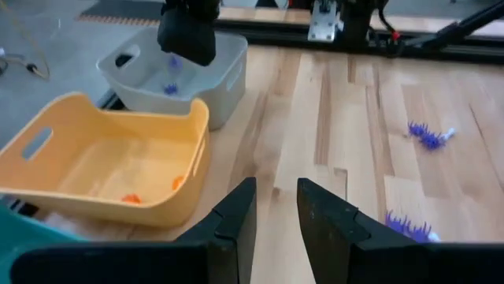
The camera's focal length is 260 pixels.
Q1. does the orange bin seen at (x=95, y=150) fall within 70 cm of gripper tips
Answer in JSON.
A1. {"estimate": true}

